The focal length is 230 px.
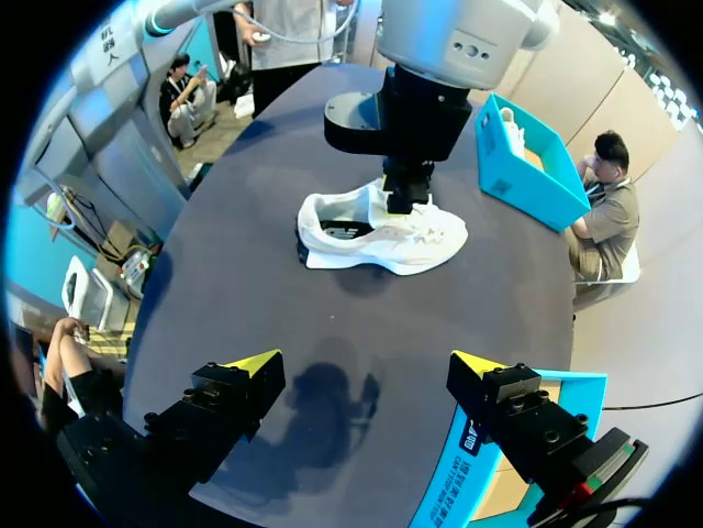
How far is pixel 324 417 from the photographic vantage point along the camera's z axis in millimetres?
300

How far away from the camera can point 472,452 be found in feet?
0.73

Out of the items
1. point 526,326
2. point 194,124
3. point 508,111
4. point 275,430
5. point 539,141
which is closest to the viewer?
point 275,430

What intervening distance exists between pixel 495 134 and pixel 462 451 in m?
0.67

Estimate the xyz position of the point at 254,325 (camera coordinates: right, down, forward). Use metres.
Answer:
(-0.182, 0.088, 0.335)

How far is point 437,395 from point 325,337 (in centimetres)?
20.8

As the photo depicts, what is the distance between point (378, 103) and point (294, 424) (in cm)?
42.0

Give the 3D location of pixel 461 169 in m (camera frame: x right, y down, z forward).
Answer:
(0.239, -0.254, 0.512)

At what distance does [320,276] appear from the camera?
376 millimetres

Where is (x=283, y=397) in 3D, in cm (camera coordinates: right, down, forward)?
(-12.9, 19.6, 30.3)

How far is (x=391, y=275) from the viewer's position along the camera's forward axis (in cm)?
39.2

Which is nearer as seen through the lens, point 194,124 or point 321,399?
point 321,399

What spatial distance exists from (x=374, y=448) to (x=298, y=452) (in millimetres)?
122

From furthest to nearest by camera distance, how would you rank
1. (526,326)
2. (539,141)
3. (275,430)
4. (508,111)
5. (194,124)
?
(194,124) → (539,141) → (508,111) → (526,326) → (275,430)

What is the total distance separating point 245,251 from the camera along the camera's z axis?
37.4cm

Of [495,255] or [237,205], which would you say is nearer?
[237,205]

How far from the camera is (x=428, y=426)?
0.31m

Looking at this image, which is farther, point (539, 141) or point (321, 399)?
point (539, 141)

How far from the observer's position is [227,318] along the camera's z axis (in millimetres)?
331

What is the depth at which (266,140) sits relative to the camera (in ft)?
1.55

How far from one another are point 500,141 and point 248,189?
576 millimetres

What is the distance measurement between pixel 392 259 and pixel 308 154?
1.052 ft

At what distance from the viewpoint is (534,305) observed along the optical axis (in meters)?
0.41
